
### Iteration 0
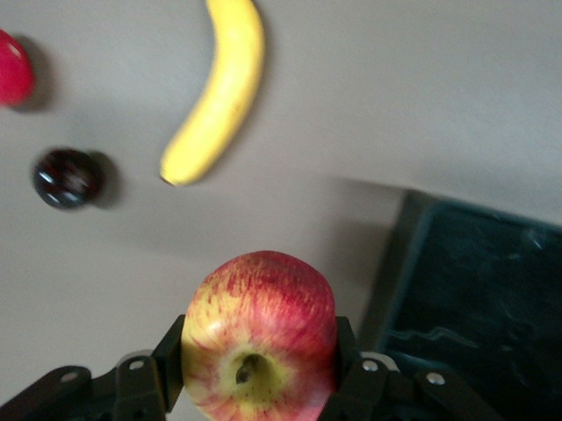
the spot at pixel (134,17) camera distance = 317 millimeters

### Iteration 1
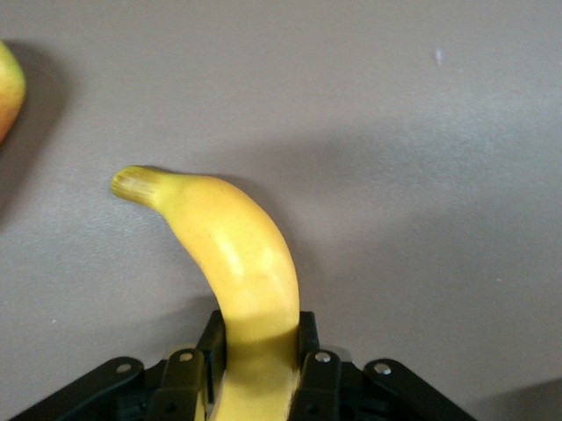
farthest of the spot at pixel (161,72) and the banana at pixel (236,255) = the spot at pixel (161,72)
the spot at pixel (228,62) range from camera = 168 millimeters
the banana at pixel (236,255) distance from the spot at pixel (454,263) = 121 millimeters
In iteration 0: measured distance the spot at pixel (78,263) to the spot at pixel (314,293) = 356 millimeters
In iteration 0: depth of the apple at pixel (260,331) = 122 millimeters
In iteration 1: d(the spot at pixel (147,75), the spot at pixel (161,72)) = 7 millimeters
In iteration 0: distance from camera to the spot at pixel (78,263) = 390 millimeters
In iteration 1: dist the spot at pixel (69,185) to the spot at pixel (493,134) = 219 millimeters
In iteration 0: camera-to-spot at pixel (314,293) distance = 137 millimeters
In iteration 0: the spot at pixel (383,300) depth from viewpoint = 294 millimeters
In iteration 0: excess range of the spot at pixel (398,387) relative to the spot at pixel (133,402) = 20 millimeters
